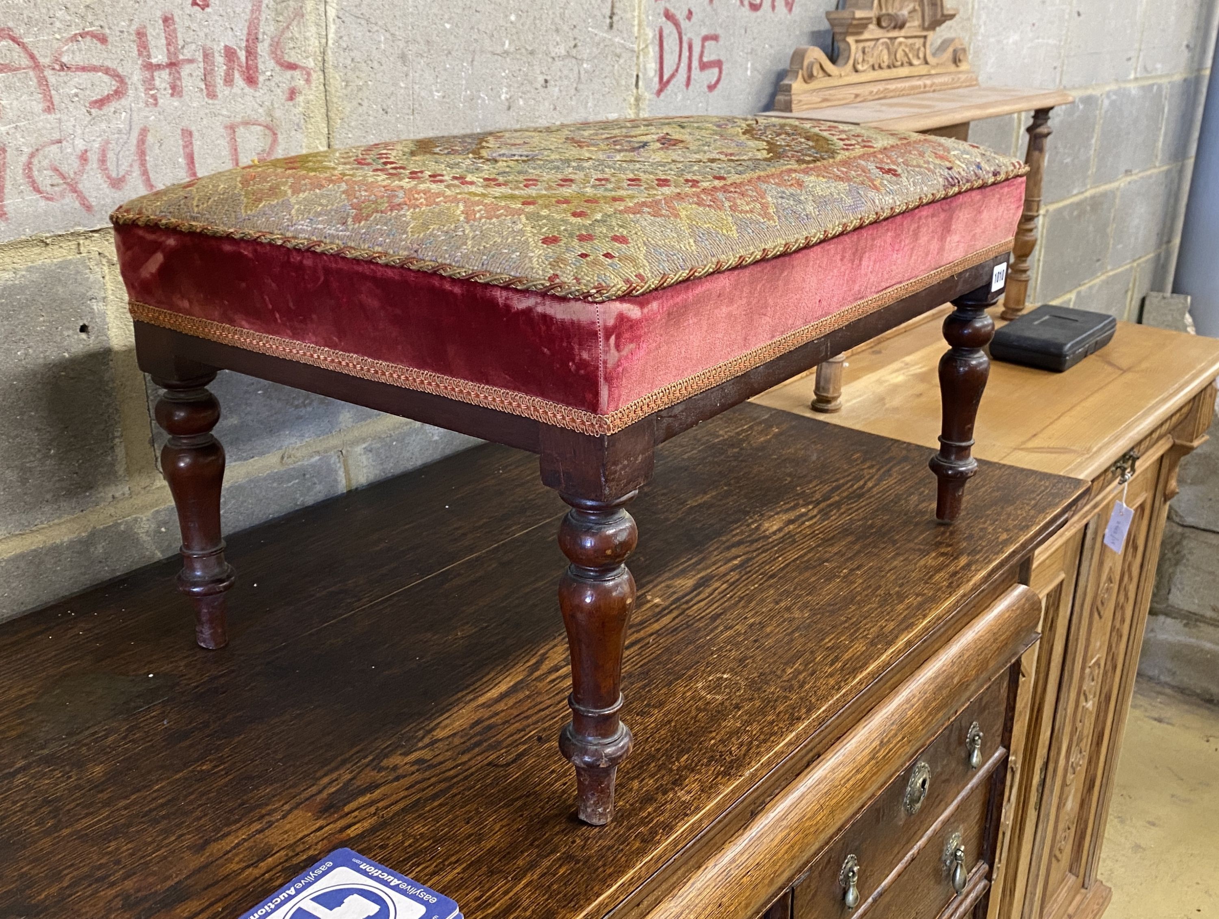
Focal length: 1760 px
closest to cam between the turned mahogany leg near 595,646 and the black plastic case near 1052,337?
The turned mahogany leg, I think.

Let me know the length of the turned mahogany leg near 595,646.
23.9 centimeters, roughly.

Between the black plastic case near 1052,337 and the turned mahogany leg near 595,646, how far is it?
That's roughly 148.8 centimeters.

